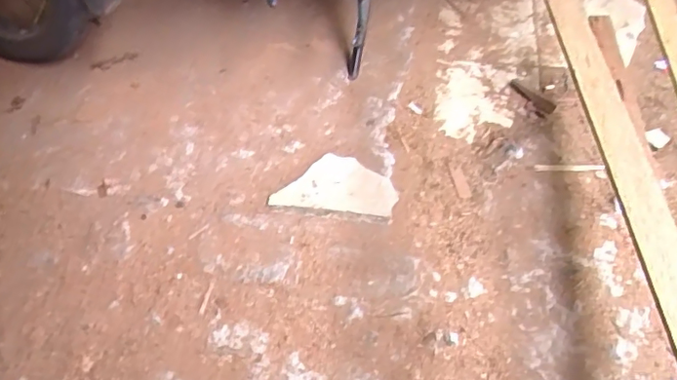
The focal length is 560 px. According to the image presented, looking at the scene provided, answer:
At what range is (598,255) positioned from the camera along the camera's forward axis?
87.4 cm

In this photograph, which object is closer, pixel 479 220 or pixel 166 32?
pixel 479 220

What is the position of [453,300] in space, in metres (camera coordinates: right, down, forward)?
(0.172, 0.166, 0.834)

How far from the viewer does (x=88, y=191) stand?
3.079 feet

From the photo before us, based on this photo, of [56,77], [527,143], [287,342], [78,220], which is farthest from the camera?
[56,77]

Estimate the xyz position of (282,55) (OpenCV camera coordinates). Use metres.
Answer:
(-0.114, -0.275, 1.134)

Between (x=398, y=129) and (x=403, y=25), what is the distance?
0.273 metres

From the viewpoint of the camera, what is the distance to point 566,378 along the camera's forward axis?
771mm

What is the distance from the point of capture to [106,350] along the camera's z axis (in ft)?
2.642

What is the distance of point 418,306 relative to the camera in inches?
32.47

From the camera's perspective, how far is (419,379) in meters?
0.779

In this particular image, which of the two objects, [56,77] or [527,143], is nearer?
[527,143]

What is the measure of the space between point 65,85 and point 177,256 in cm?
49.4

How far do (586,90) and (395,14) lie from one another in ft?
2.230

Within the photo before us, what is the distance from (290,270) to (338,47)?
46.5 centimetres

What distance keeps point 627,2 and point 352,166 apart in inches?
31.50

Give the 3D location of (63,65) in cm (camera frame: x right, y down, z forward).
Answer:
(-55.9, -25.3, 113.2)

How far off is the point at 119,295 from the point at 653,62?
1.120 metres

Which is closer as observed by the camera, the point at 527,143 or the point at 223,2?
the point at 527,143

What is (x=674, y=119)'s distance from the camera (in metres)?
1.048

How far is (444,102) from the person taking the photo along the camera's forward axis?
3.509ft

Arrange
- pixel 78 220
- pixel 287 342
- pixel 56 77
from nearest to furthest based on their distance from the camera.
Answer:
pixel 287 342 → pixel 78 220 → pixel 56 77

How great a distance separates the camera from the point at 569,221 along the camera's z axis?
35.43 inches
